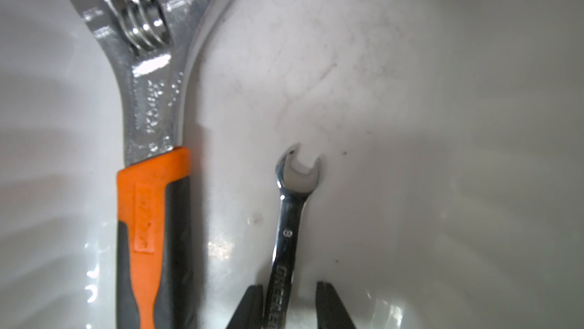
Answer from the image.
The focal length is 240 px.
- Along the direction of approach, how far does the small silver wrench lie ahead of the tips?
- Approximately 0.9cm.
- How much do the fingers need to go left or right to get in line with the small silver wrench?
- Right: 0.3cm.
